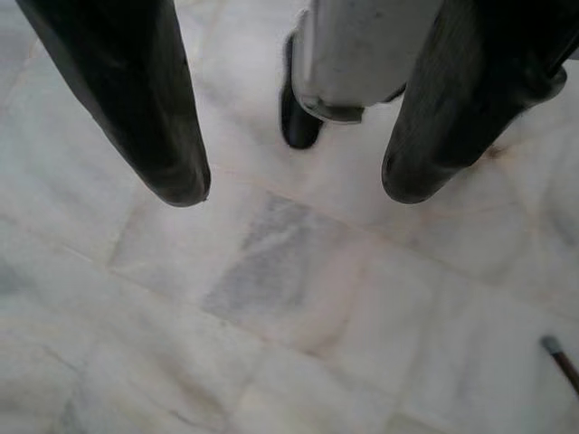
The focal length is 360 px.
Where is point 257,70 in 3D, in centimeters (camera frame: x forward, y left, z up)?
(61.1, 5.6, 26.1)

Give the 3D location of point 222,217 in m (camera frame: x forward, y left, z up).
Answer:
(0.627, 0.119, 0.012)

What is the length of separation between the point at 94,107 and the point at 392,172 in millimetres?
75

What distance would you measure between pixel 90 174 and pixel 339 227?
1.462ft

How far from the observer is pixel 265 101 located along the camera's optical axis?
61.8 cm

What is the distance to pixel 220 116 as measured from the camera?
60.9cm

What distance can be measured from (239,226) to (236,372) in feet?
0.86

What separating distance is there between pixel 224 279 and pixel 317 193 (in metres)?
0.22

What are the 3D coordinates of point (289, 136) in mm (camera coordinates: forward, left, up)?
(624, 3, 153)

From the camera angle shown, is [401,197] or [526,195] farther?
[526,195]

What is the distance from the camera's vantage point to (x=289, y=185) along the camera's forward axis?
24.38 inches

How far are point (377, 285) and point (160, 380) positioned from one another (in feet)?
1.39

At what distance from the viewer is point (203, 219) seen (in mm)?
626

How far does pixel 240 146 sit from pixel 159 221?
19.3 cm

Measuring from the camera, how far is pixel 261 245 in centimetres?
63.1

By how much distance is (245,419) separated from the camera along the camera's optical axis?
649 millimetres

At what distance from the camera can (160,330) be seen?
0.64m

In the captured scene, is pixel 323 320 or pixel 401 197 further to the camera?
pixel 323 320

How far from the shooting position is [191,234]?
627mm

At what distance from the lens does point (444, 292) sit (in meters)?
0.66

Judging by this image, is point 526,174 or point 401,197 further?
point 526,174
